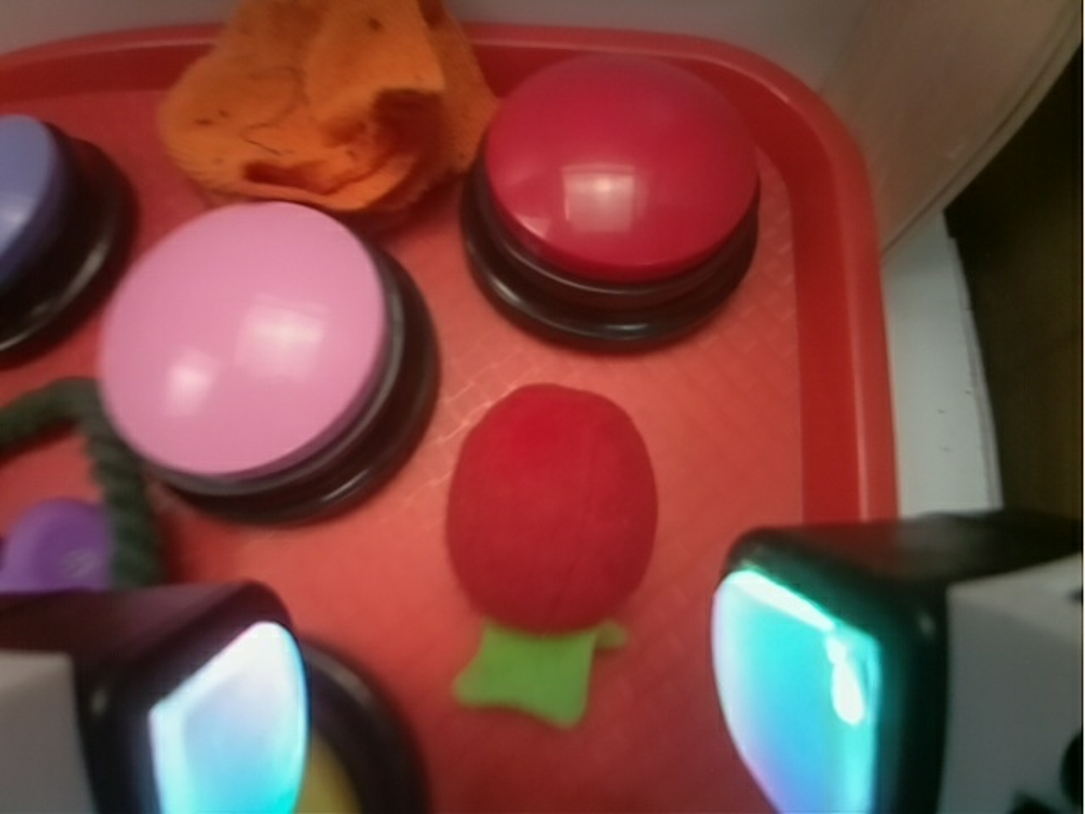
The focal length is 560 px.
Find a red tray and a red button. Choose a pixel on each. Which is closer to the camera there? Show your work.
Red tray: pixel (763, 419), depth: about 15.8 cm
Red button: pixel (623, 161), depth: about 13.5 cm
Depths: 13.5 < 15.8
Closer to the camera: red button
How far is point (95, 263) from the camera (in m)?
0.167
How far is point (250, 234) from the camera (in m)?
0.134
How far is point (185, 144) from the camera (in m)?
0.167
